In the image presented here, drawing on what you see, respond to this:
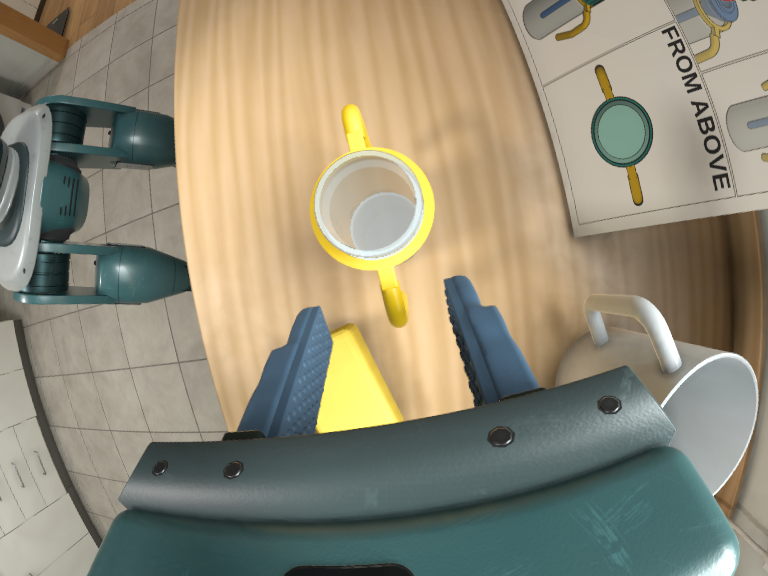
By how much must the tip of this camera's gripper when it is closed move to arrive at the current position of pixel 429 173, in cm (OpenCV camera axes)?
(3.5, -10.1, 12.1)

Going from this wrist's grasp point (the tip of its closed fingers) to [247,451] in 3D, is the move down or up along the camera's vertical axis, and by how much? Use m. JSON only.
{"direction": "down", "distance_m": 0.023}

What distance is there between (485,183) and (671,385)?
0.20 metres

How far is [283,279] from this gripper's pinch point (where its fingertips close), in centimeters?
16.0

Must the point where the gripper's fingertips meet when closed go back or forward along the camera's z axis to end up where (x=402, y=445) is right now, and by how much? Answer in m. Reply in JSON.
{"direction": "back", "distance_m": 0.094}

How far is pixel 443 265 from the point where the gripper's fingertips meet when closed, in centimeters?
13.6

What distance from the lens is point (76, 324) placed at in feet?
4.25

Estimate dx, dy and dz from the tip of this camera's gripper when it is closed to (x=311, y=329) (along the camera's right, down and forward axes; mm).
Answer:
(-28, 5, -19)

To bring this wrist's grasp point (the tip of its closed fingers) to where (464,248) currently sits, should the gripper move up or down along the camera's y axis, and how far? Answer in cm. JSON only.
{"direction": "up", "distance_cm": 4.1}

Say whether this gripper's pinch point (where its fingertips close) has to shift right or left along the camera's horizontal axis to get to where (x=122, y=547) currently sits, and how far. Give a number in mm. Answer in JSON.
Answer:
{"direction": "left", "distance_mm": 49}

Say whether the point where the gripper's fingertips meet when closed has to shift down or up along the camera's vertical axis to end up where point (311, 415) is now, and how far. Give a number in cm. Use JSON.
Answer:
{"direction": "down", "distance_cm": 3.1}

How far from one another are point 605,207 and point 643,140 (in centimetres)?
6.0

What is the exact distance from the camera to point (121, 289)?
0.52 meters

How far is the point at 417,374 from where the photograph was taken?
0.28 metres

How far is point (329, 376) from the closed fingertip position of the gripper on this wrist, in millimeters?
124

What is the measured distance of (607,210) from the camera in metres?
0.23

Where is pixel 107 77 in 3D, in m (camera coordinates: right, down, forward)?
(-1.382, -1.052, 1.202)

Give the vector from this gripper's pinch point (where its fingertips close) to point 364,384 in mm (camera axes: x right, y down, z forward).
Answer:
(-15, 60, 102)

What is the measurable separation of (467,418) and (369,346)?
229 mm

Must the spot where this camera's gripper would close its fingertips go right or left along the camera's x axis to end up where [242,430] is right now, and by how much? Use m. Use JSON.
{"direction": "left", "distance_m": 0.040}
